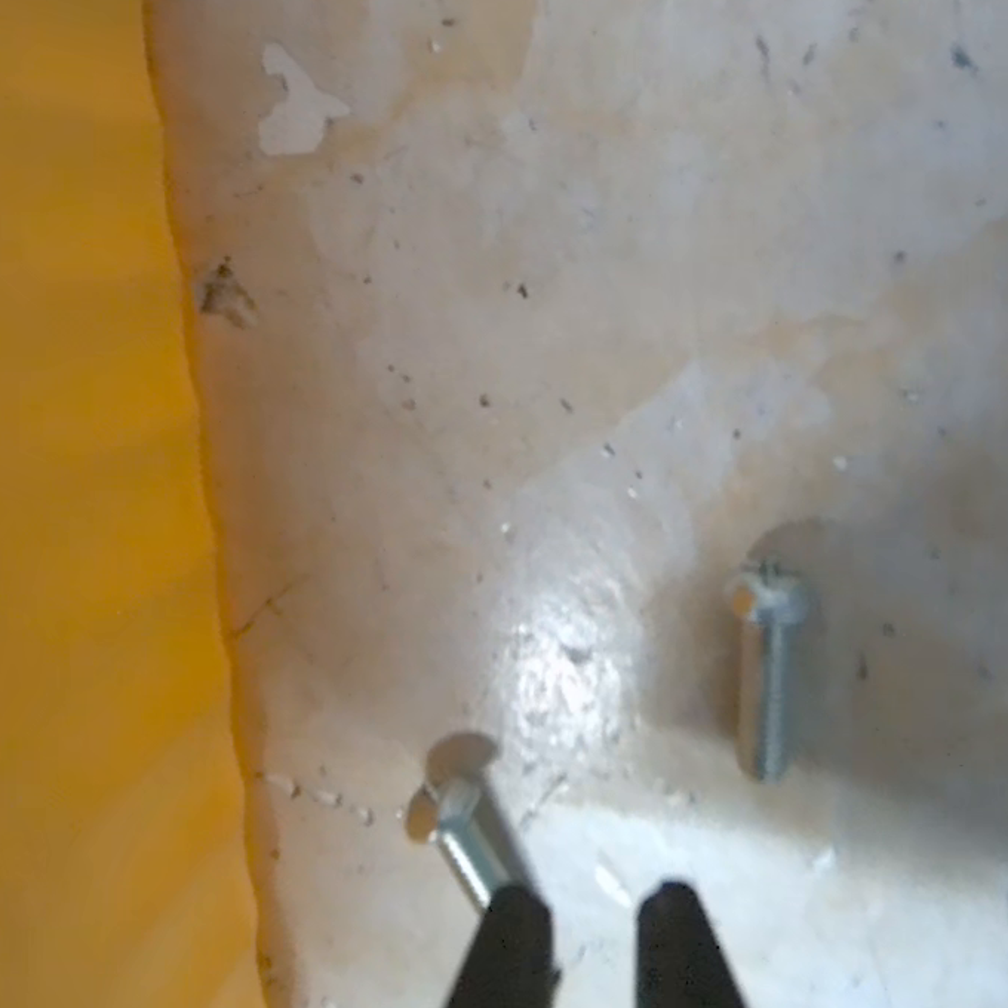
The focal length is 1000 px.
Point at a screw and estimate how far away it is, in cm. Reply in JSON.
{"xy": [773, 599], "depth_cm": 10.9}
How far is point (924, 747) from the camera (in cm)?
11.0
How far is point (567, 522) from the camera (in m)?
0.12
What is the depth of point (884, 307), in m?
0.10
